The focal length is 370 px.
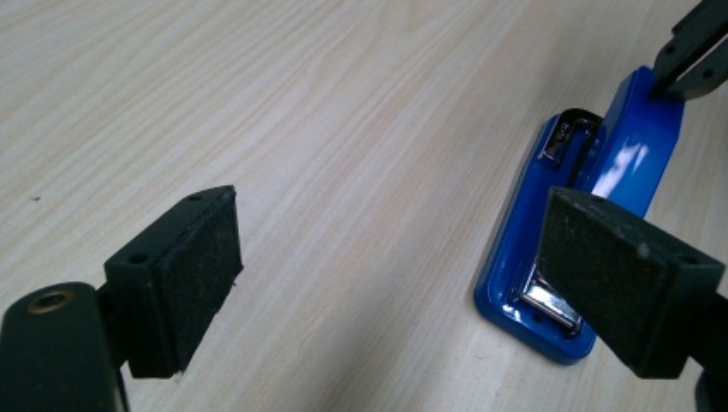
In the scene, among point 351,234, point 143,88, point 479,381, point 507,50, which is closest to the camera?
point 479,381

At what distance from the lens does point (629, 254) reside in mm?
73

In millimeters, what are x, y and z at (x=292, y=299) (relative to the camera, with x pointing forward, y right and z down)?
(152, -29, 38)

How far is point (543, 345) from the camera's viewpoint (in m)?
0.148

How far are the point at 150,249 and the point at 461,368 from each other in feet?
0.406

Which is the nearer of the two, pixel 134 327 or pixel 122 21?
pixel 134 327

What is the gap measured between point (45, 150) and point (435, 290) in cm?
18.9

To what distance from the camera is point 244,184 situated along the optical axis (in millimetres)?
175

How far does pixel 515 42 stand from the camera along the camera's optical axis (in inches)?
9.95

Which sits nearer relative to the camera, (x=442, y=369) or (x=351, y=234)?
(x=442, y=369)

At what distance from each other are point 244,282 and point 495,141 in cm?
14.9

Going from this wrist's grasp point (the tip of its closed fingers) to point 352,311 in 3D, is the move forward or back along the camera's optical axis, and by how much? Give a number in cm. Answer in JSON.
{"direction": "forward", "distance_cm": 4.1}

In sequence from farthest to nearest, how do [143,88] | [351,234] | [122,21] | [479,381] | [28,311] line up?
1. [122,21]
2. [143,88]
3. [351,234]
4. [479,381]
5. [28,311]

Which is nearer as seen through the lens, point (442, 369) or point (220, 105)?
point (442, 369)

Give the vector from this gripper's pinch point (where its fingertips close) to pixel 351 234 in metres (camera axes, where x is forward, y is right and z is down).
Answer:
(0.058, -0.016, 0.011)

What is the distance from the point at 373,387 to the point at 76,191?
0.499ft

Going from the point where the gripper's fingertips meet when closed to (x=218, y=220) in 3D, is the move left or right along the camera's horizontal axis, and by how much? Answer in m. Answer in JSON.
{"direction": "left", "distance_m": 0.044}

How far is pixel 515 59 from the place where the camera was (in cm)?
24.4

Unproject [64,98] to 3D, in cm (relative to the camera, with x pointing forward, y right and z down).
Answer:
(18.6, -15.1, -5.4)

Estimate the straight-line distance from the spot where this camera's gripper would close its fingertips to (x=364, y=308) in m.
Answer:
0.059

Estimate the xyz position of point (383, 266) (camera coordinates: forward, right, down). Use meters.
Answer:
(0.164, 0.009, 0.027)

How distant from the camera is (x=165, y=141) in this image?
18.1 centimetres

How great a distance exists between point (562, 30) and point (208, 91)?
24.5 centimetres

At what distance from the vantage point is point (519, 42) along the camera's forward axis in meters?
0.253

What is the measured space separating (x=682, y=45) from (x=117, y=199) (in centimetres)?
24.6

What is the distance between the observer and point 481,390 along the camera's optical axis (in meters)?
0.144

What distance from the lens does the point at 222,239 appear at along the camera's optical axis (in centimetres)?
9.0
